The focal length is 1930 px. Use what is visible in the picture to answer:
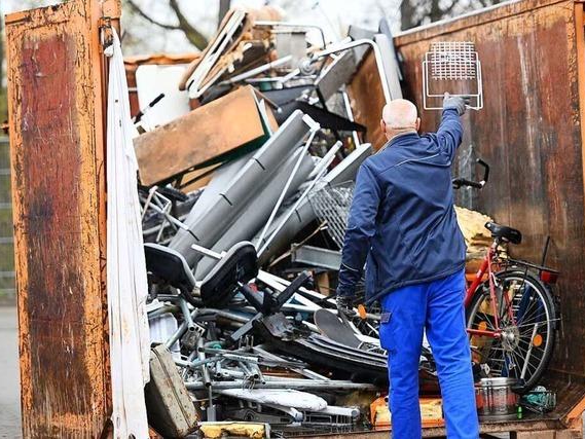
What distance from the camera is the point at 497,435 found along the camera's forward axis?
40.8 feet

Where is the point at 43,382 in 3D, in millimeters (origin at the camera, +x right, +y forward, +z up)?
(-1176, 9101, -772)

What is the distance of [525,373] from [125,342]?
3.16 meters

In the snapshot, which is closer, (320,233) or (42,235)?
(42,235)

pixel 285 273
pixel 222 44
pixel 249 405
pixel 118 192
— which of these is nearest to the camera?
pixel 118 192

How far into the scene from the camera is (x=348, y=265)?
949 cm

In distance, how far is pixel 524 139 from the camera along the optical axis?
11353 mm

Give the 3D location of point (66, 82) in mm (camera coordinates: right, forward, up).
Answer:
(-1048, 8928, 634)

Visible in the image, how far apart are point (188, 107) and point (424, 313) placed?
6.91 m

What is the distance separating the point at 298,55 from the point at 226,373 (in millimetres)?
6486

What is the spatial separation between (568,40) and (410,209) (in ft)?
5.10

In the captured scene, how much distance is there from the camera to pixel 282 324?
35.5 ft

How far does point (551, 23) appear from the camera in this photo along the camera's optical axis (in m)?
10.6

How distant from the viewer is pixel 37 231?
911cm

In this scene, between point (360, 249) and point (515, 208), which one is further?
point (515, 208)

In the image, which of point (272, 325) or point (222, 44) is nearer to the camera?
point (272, 325)

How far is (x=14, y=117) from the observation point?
927 centimetres

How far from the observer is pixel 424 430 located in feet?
33.1

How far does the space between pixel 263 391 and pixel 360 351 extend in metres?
0.70

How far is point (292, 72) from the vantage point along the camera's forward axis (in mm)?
15824

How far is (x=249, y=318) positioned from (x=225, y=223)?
1.46 m

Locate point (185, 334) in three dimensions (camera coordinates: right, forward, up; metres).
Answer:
(-0.61, 10.99, -0.66)

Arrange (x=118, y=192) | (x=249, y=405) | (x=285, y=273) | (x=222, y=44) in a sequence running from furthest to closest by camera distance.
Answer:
(x=222, y=44) > (x=285, y=273) > (x=249, y=405) > (x=118, y=192)
